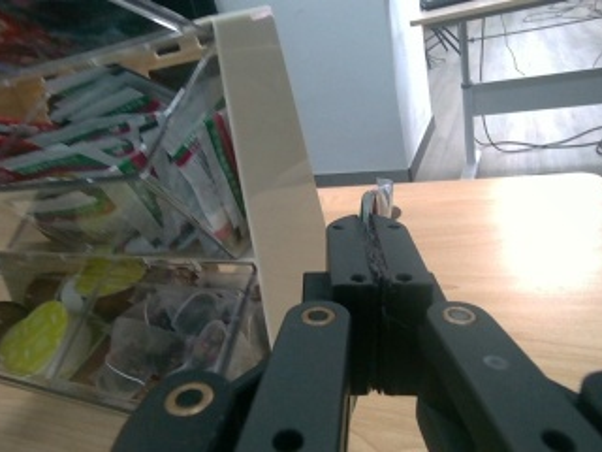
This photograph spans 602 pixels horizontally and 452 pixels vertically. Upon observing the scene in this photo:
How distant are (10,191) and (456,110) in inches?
110.85

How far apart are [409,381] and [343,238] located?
0.122ft

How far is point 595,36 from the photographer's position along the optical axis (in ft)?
9.312

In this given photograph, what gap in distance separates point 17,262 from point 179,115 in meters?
0.261

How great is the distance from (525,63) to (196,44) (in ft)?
10.186

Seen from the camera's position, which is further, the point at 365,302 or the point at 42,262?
the point at 42,262

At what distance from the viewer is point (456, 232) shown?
0.428 meters

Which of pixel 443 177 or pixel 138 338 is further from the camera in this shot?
pixel 443 177

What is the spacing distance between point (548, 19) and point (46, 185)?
3.944 meters

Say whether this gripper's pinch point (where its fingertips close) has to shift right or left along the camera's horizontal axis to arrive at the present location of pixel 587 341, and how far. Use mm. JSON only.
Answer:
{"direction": "right", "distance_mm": 187}

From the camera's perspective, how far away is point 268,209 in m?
0.247

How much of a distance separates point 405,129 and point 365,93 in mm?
255

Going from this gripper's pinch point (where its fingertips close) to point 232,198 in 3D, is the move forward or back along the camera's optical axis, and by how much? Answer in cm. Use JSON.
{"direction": "forward", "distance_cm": 11.9}

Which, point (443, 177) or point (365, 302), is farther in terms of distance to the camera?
point (443, 177)

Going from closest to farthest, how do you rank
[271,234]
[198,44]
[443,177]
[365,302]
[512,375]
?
[512,375], [365,302], [198,44], [271,234], [443,177]

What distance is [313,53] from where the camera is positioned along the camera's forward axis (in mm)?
1792

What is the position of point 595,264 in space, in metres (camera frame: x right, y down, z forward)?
(0.255, 0.033, 0.335)

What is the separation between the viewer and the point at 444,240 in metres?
0.422

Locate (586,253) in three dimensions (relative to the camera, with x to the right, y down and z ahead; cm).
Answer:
(25.7, 2.5, 34.9)

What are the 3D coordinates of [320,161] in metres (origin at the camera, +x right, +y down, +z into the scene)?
(0.104, -0.330, 2.076)

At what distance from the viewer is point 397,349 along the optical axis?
0.257 feet

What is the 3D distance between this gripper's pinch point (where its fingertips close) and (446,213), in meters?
0.388

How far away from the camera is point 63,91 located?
0.263 meters

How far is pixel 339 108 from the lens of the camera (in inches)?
74.47

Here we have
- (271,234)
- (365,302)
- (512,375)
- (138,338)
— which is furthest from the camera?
(138,338)

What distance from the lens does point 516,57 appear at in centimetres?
283.2

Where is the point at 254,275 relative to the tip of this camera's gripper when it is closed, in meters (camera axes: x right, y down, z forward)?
(-0.043, 0.023, 0.134)
